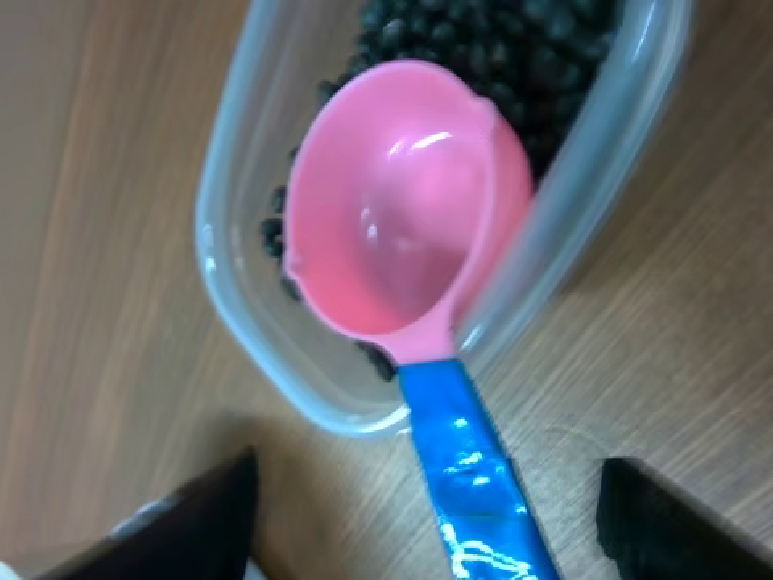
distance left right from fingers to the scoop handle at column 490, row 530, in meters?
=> My estimate is 0.012 meters to the right.
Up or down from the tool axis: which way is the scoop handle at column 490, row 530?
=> You'd move down.
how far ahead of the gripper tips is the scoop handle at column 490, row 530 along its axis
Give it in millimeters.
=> Around 7 millimeters to go.
